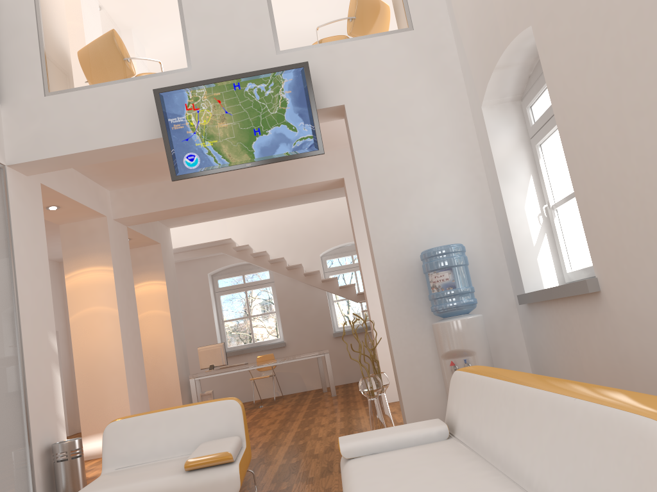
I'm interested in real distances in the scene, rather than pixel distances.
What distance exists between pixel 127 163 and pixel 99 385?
2.78m

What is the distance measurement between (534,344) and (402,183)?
69.2 inches

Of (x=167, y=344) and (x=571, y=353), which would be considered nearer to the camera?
(x=571, y=353)

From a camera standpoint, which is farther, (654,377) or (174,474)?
(174,474)

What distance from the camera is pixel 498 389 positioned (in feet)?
7.20

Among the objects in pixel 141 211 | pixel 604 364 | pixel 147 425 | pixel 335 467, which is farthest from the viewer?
pixel 141 211

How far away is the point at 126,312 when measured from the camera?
295 inches

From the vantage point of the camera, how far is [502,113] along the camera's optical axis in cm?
485

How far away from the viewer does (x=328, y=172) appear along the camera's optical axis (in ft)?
25.1

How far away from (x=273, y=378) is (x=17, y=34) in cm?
693

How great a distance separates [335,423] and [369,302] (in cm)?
172

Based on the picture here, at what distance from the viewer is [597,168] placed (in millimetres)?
3081

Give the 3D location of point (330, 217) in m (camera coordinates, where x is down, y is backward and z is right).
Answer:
(-0.58, -11.59, 0.05)

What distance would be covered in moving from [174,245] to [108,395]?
4.90m

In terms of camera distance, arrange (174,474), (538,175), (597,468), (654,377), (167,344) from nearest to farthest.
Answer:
(597,468)
(654,377)
(174,474)
(538,175)
(167,344)

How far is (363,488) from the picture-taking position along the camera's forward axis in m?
2.13

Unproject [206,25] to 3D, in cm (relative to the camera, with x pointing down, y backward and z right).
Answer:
(-209, -538, -115)

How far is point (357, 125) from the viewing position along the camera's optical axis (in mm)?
5188

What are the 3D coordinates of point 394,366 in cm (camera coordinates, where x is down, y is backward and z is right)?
(106, -499, 58)

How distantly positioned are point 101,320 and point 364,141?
426 centimetres

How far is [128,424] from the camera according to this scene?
3.71 metres

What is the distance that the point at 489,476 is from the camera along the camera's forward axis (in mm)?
1959

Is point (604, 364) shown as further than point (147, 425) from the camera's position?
No
